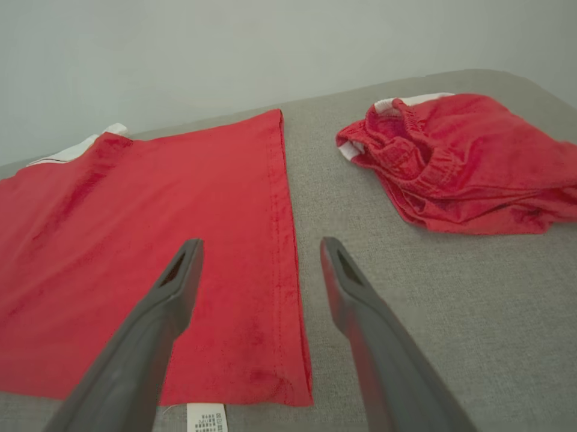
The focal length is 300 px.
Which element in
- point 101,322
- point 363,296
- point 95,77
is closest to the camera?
point 363,296

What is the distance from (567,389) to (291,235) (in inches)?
7.17

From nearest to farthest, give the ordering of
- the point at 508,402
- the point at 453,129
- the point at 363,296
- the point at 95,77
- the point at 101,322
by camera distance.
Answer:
the point at 363,296, the point at 508,402, the point at 101,322, the point at 453,129, the point at 95,77

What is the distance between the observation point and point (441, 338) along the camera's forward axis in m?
0.180

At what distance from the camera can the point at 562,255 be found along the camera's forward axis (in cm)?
20.3

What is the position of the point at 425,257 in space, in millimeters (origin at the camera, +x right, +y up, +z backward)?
(95, -29, -211)

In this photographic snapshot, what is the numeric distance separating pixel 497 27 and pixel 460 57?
0.068 m

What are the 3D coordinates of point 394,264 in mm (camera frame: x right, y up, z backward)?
(73, -34, -210)

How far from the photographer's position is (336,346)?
0.184 metres

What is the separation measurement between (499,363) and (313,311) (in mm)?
108

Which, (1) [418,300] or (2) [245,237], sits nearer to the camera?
(1) [418,300]

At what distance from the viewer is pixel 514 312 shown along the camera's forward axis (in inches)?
7.24

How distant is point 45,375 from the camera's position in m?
0.192

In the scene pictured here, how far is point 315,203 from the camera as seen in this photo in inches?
10.06

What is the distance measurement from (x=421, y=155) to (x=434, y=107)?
0.255 ft

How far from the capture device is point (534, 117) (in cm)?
32.2

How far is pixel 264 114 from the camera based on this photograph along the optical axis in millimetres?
367

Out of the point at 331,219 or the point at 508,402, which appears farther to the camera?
the point at 331,219

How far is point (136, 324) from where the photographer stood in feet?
0.227

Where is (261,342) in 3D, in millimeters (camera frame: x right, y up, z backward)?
(-17, -78, -182)

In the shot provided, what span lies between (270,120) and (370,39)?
0.977ft

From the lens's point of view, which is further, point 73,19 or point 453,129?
point 73,19

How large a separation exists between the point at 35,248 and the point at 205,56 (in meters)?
0.414
